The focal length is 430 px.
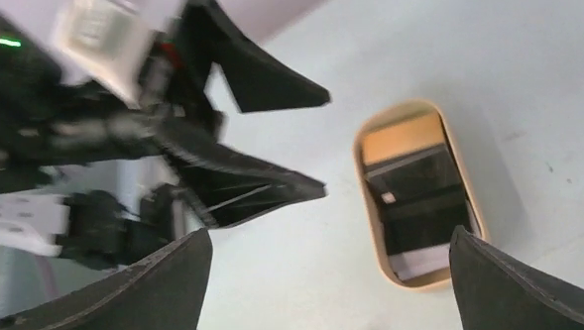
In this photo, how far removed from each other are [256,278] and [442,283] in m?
0.24

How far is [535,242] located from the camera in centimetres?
35.5

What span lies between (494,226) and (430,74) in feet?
0.62

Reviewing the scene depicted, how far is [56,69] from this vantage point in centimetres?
28.2

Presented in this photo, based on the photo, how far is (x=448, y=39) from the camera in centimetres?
48.1

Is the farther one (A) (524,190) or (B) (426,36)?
(B) (426,36)

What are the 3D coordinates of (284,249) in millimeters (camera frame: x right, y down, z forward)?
(-8, 101, 511)

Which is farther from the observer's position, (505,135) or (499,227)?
(505,135)

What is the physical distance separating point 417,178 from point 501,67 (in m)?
0.15

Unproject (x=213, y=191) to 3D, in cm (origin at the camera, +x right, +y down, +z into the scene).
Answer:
(-4.9, 1.7, 27.6)

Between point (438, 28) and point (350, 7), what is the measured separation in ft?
0.47

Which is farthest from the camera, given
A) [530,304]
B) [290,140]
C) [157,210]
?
[157,210]

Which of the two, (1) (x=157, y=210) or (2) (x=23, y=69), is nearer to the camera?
(2) (x=23, y=69)

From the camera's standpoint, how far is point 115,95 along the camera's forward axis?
10.73 inches

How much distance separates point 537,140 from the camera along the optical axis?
0.38 m

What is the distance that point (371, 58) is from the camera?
1.761 feet

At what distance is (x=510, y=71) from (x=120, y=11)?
367 millimetres

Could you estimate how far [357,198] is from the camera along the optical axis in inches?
18.76

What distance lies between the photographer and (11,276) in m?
0.86

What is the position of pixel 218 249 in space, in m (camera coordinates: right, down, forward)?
(-0.096, 0.113, 0.574)

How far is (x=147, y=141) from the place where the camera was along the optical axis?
247mm

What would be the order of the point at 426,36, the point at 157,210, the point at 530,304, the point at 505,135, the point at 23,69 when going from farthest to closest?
1. the point at 157,210
2. the point at 426,36
3. the point at 505,135
4. the point at 23,69
5. the point at 530,304

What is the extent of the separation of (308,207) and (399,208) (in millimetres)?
127
